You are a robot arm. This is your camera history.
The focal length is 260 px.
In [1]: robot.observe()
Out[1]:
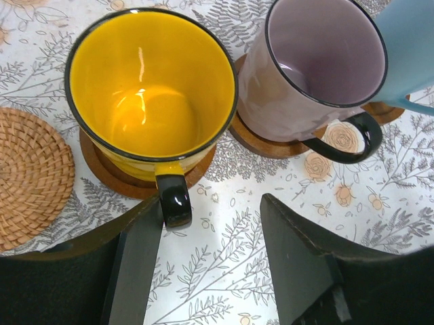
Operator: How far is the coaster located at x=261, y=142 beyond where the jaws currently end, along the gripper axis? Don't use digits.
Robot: eighty-five millimetres
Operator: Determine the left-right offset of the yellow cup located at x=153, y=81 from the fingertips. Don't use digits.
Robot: left: forty-five millimetres
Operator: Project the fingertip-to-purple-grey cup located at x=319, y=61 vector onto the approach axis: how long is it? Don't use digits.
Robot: one hundred thirty-four millimetres
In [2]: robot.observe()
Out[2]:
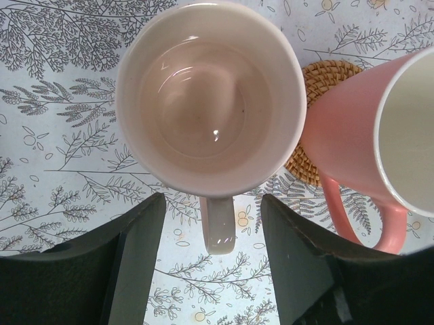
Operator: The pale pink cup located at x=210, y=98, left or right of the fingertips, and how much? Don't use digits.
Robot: left: two millimetres
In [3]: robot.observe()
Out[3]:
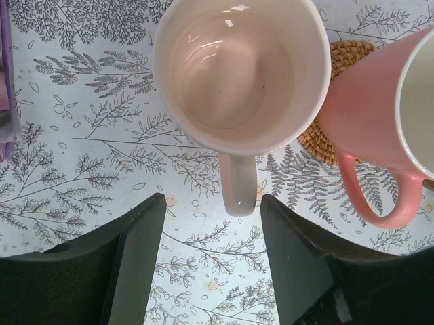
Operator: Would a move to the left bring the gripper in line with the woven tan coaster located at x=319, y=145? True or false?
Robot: false
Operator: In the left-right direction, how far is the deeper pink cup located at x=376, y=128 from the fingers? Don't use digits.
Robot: right: eighty-seven millimetres
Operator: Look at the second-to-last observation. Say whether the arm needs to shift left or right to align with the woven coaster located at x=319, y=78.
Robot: right
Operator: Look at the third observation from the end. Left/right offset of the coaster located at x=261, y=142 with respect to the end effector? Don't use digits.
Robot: right: forty-two millimetres
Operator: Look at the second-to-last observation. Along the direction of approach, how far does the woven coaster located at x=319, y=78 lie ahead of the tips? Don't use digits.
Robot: one hundred thirteen millimetres
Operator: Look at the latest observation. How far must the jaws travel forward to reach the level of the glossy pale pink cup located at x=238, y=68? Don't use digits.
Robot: one hundred eleven millimetres
